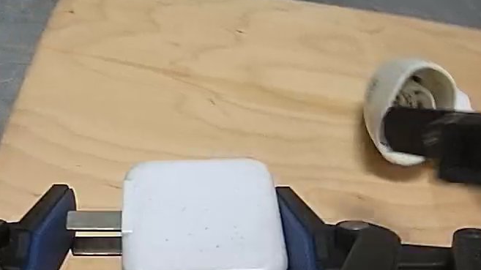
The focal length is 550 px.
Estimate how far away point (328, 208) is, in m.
0.259
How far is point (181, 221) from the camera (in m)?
0.126
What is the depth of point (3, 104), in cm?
85.3
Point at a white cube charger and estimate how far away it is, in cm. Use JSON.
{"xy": [205, 256], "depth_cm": 11.9}
